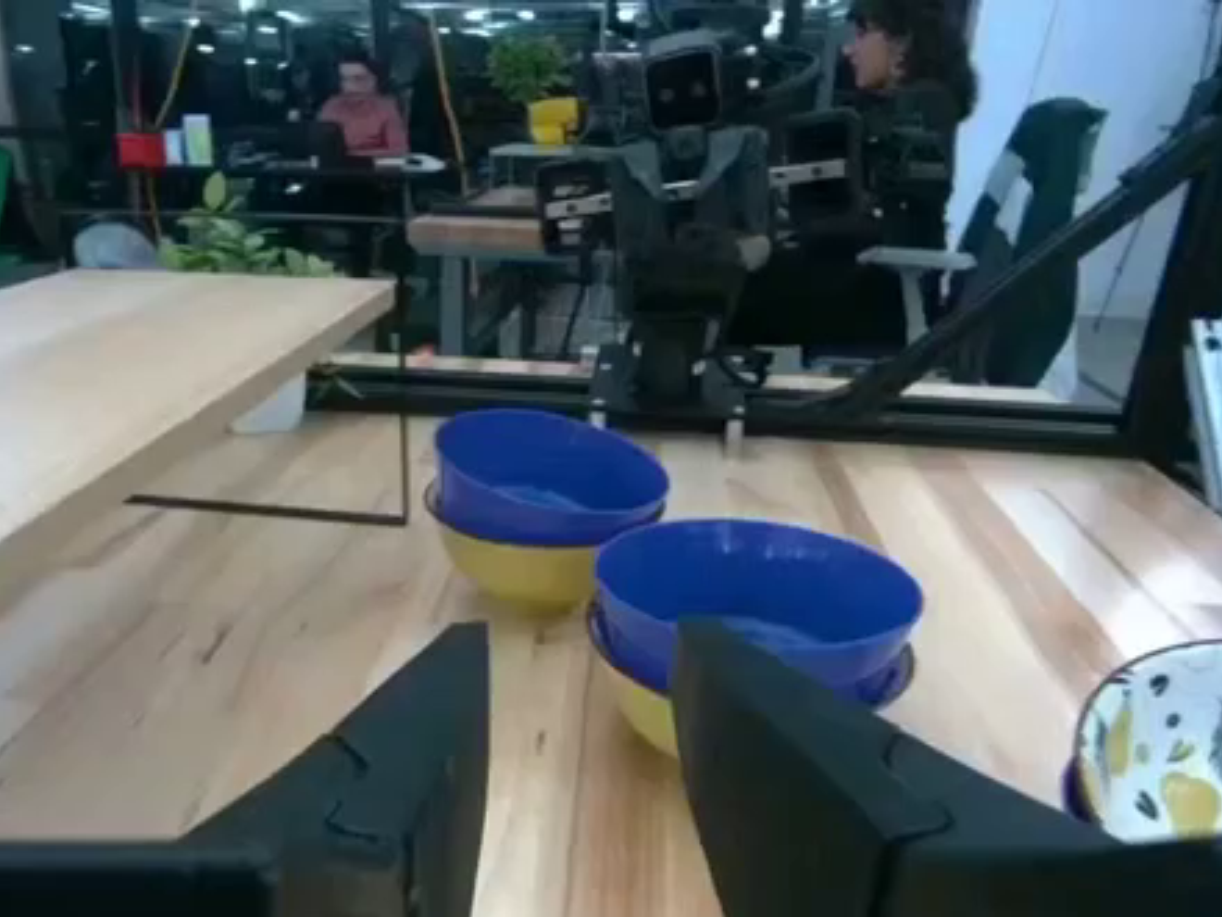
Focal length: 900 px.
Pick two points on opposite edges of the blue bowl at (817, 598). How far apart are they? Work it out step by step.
True size ≈ 11.5 cm
Edge pixels: (601, 604), (920, 604)
Apparent size = 920 - 601 = 319 px
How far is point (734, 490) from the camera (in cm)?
62.1
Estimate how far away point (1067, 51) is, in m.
3.308
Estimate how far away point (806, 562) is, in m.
0.372
